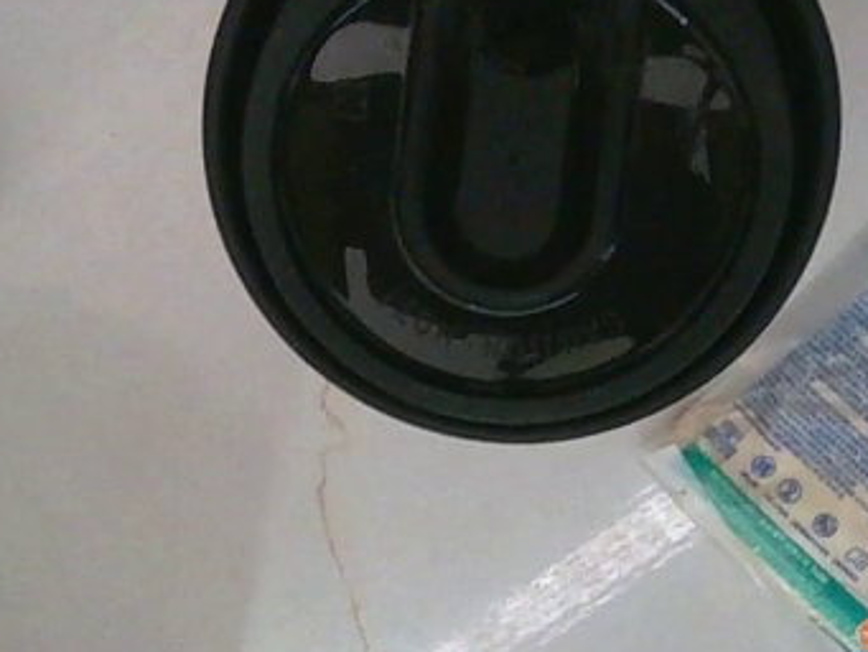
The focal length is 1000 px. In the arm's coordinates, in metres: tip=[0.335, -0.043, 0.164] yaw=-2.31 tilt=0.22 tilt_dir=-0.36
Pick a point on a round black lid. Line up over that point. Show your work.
Round black lid: at (520, 126)
Going straight down, the gripper lands at: (484, 400)
Error right in the image ≈ 0.004 m
Error up in the image ≈ 0.039 m
Image right, in the arm's axes = (cos(yaw), sin(yaw)) = (cos(-2.31), sin(-2.31)) = (-0.674, -0.739)
Image up, in the arm's axes = (-sin(yaw), cos(yaw)) = (0.739, -0.674)
Move = error right × image right + error up × image up = 0.004 × (-0.674, -0.739) + 0.039 × (0.739, -0.674) = (0.026, -0.029) m
New position = tip + move = (0.335, -0.043) + (0.026, -0.029) = (0.361, -0.072) m
Distance to move = √(0.026² + (-0.029)²) = 0.039 m
Lined up to begin with (within 0.02 m)? 0.039 ≥ 0.02, so no
